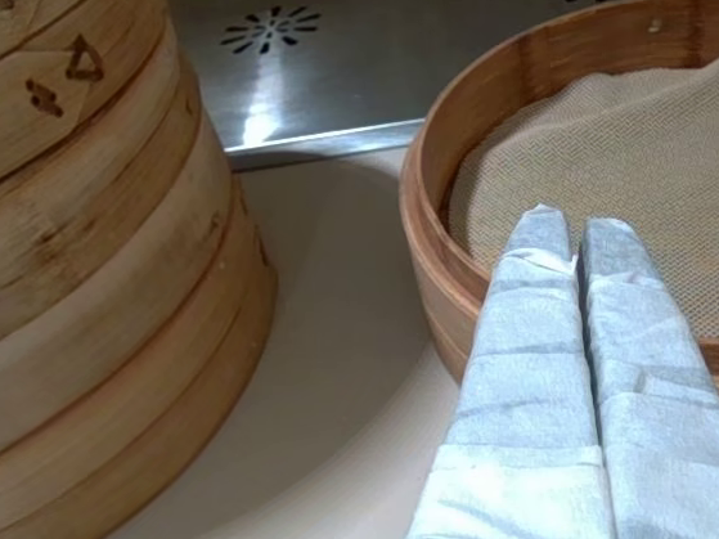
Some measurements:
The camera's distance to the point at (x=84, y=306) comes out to 0.32 meters.
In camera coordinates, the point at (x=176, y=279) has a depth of 0.36 meters.
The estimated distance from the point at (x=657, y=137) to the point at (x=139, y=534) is 0.32 meters.
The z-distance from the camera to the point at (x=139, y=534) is 0.38 meters.
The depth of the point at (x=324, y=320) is 0.45 meters.
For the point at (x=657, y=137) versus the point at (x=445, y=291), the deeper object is the point at (x=657, y=137).
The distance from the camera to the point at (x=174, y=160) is 0.36 meters.
